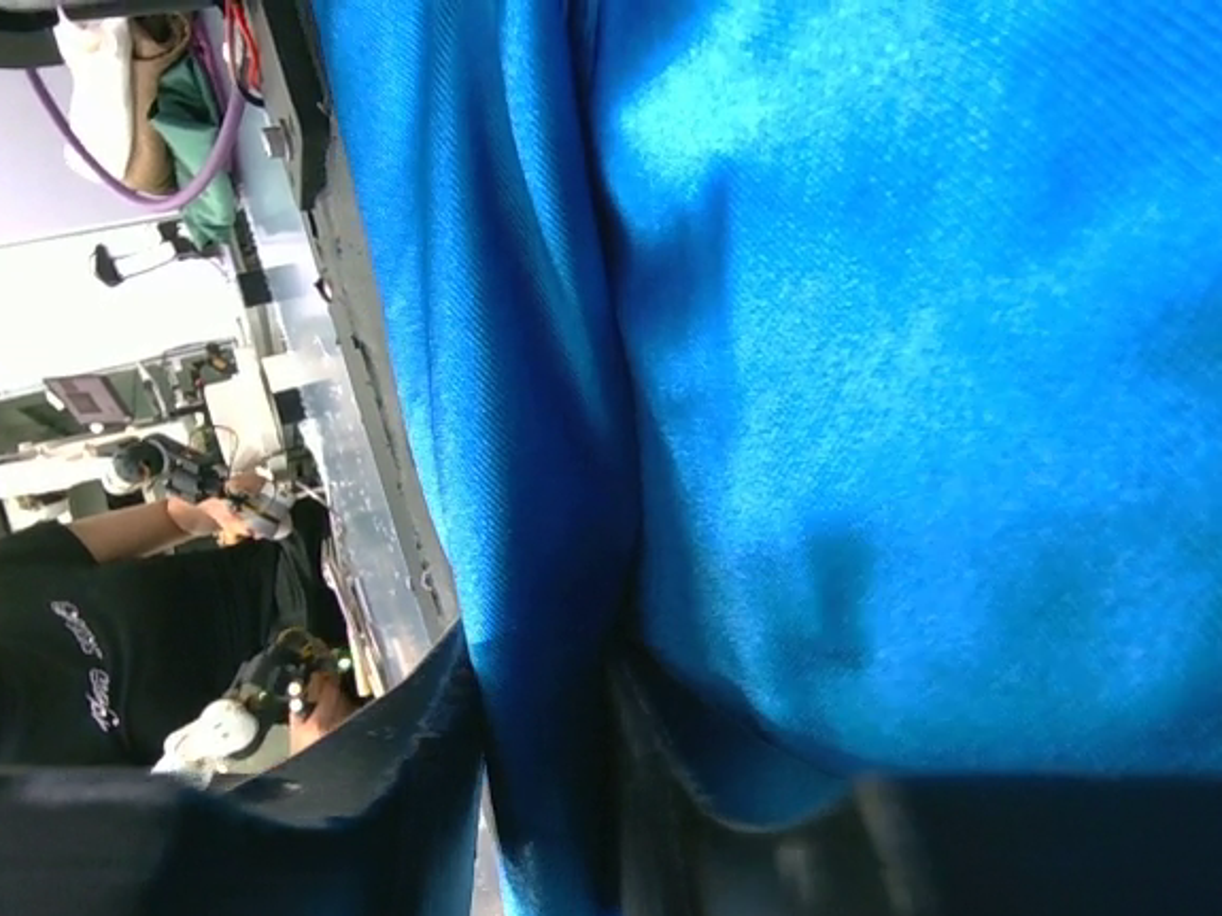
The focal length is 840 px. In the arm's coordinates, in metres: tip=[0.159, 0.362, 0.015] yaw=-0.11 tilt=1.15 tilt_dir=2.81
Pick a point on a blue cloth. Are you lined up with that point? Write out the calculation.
Blue cloth: at (804, 313)
Where the gripper would land, going straight down: (585, 612)
Gap right in the picture ≈ 0.041 m
Gap up in the picture ≈ 0.075 m
Picture right, in the arm's axes = (cos(yaw), sin(yaw)) = (cos(-0.11), sin(-0.11)) = (0.994, -0.110)
Picture up, in the arm's axes = (-sin(yaw), cos(yaw)) = (0.110, 0.994)
Move = gap right · picture right + gap up · picture up = 0.041 · (0.994, -0.110) + 0.075 · (0.110, 0.994) = (0.049, 0.070) m
Goal = tip + move = (0.159, 0.362) + (0.049, 0.070) = (0.208, 0.432) m
Distance to move = √(0.049² + 0.070²) = 0.085 m
Lined up (within 0.02 m)? 0.085 ≥ 0.02, so no
